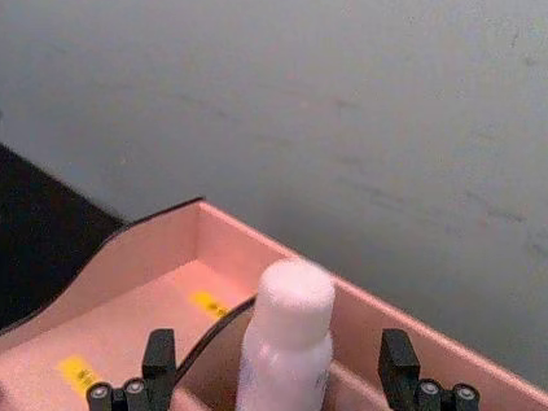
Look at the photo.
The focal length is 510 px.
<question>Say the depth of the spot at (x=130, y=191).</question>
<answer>Somewhere near 60.3 cm.</answer>
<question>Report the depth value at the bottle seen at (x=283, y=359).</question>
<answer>The depth is 23.5 cm.</answer>
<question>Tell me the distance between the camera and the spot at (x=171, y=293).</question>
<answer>38.5 cm or so.</answer>
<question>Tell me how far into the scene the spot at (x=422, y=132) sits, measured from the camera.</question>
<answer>About 35.1 cm.</answer>
